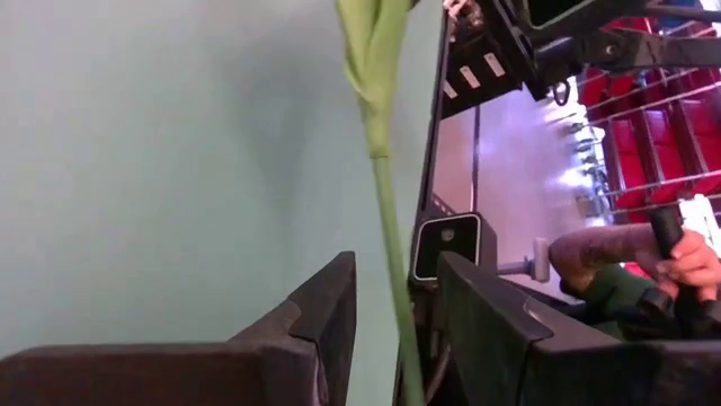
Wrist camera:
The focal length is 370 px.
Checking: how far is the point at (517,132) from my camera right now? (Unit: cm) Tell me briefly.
The point at (517,132) appears at a camera distance of 336.3 cm.

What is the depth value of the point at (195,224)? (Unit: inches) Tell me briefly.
The distance between the lens and the point at (195,224) is 5.9 in.

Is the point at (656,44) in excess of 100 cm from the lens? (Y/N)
N

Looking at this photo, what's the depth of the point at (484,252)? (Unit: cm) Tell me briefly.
From where the picture was taken, the point at (484,252) is about 22.0 cm away.

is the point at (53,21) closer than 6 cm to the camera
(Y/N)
N

